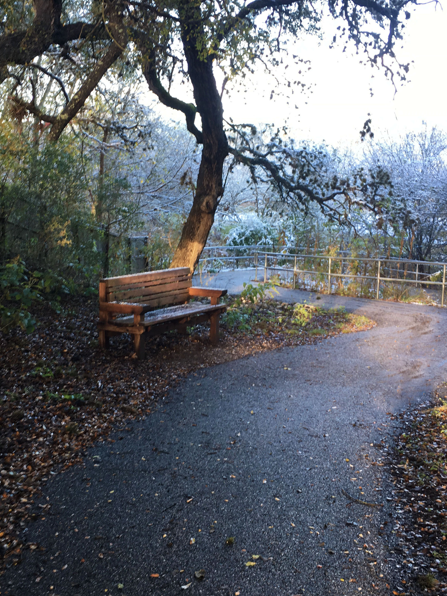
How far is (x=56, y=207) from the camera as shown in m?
9.32

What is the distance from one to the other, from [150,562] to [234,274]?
1481 cm

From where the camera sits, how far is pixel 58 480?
4.18 meters

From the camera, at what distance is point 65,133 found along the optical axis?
11.8m

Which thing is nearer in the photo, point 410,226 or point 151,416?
point 151,416

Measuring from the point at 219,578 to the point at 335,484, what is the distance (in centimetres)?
139

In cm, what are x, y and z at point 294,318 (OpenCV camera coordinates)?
(113, 33, 1024)

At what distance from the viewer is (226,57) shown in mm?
7438

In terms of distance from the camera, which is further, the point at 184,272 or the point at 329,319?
the point at 329,319

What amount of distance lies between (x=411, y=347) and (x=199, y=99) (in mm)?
4897

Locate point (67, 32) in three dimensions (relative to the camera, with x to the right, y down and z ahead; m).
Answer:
(-2.27, -3.87, 9.02)

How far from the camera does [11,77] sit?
10.4 meters

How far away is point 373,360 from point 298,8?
20.6 ft

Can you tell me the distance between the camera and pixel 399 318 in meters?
11.3

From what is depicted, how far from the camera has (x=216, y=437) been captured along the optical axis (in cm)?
506

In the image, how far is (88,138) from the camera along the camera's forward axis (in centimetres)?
1616

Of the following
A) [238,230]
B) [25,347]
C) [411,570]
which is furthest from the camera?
[238,230]

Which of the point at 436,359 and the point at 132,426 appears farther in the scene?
the point at 436,359

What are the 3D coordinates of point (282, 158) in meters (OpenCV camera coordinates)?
(1.03, -2.44, 11.08)

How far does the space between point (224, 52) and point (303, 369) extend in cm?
379

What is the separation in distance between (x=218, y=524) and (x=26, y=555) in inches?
42.2

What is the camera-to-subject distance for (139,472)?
4345 millimetres

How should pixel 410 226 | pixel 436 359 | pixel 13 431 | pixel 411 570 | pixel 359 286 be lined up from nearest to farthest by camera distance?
pixel 411 570 < pixel 13 431 < pixel 436 359 < pixel 410 226 < pixel 359 286
